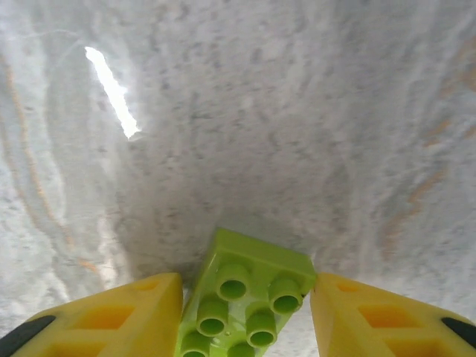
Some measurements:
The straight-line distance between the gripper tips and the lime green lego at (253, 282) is 1.1 cm.
